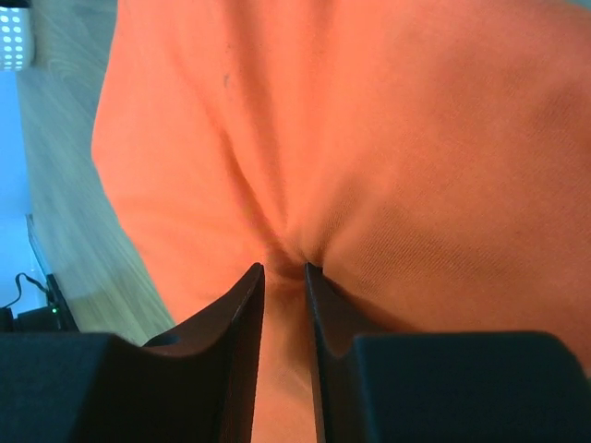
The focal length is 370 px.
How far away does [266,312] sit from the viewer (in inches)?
6.25

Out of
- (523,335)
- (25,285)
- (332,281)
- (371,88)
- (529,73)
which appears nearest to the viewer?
(523,335)

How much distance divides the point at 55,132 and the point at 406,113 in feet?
1.651

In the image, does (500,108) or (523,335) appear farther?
(500,108)

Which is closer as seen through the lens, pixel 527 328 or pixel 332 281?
pixel 527 328

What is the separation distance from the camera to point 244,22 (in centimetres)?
13.8

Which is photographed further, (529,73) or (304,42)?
(304,42)

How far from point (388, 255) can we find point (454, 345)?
0.257 ft

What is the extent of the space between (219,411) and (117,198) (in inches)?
8.27

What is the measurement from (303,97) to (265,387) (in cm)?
12.5

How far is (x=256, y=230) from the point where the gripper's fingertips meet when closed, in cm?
2.2

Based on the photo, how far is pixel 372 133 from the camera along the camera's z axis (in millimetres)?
109

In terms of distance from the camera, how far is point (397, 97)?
102 mm

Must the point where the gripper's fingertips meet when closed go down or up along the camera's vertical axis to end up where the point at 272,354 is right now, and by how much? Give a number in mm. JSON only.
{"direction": "down", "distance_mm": 37}

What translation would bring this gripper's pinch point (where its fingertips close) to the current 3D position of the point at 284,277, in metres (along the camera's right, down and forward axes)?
(0.000, 0.003, 0.003)

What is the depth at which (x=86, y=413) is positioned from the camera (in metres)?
0.036

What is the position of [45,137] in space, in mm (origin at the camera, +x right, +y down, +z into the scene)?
(-358, -123, 513)

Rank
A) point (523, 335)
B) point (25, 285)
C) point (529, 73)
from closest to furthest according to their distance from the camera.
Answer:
point (523, 335) → point (529, 73) → point (25, 285)

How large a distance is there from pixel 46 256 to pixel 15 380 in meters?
0.791

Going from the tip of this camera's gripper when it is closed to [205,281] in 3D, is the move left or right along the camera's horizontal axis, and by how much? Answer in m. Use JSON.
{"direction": "left", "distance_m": 0.043}

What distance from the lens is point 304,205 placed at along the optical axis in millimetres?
134

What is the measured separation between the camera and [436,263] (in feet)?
0.336

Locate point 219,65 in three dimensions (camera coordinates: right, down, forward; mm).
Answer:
(-33, -66, 152)

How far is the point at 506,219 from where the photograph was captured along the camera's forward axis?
0.090 metres

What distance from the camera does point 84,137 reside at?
377 mm

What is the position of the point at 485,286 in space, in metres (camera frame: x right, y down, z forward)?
(0.050, 0.017, 0.096)

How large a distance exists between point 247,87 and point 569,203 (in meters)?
0.113
